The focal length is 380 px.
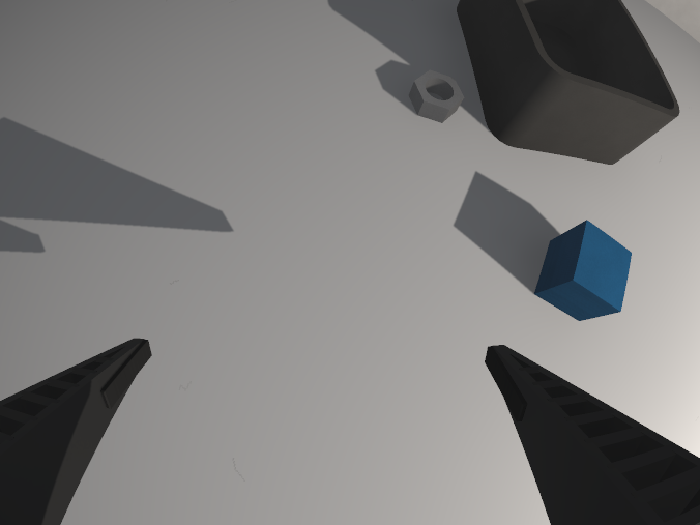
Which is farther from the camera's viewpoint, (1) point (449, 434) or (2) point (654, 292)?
(2) point (654, 292)

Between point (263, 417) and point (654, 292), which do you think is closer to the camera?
point (263, 417)

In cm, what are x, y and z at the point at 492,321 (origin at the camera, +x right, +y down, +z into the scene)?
(6.9, 2.9, 17.7)

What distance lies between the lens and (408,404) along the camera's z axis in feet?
0.53

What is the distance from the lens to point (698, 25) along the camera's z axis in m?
0.38

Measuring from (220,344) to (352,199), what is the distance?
9.2 cm

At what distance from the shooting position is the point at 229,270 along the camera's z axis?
169 mm

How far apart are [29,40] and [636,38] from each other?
453mm

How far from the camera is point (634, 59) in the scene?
0.602 ft

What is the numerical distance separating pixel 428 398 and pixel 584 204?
15.0 cm

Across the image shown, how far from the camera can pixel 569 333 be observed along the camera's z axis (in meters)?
0.18

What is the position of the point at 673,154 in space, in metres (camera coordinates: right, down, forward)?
(0.272, -0.090, 0.232)

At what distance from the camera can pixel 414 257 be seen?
18.0cm

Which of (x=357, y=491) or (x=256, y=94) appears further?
(x=256, y=94)

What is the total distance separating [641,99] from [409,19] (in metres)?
0.16

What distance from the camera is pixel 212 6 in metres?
0.21

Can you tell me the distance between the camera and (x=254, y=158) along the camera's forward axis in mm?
185
